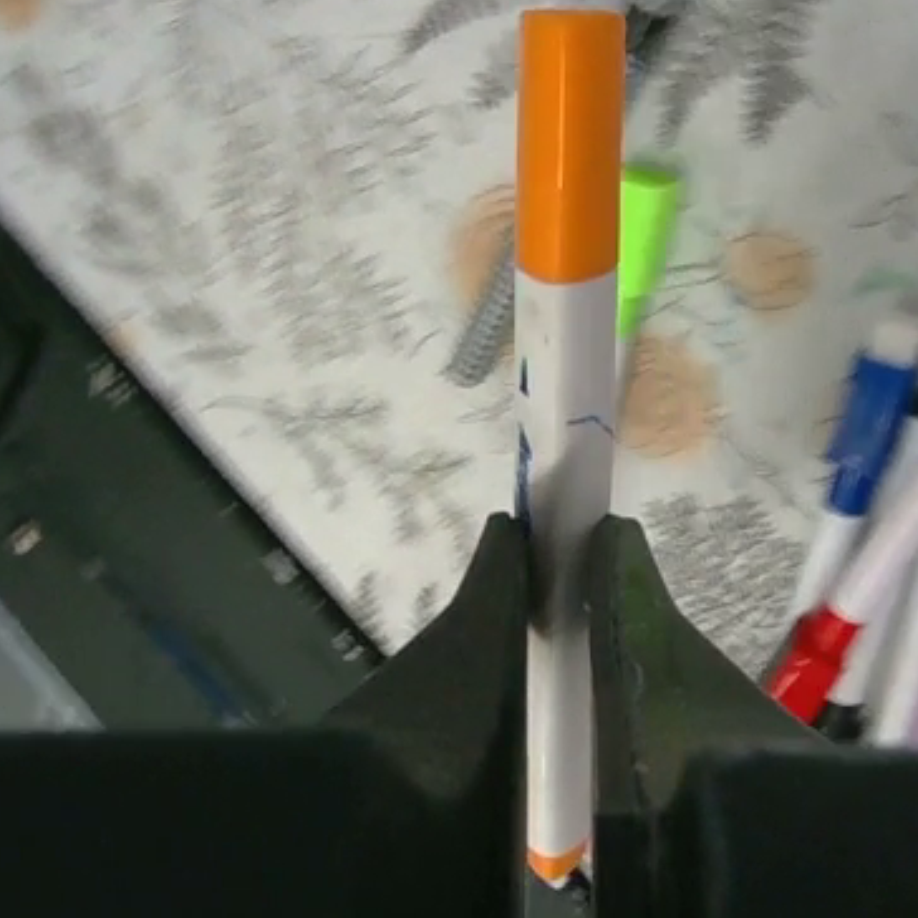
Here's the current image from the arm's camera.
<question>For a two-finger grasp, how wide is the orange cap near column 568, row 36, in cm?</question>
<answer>Around 1.2 cm</answer>
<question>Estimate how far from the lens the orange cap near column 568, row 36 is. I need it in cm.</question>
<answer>Around 12.1 cm</answer>
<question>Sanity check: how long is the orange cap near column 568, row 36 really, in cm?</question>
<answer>Around 3.0 cm</answer>
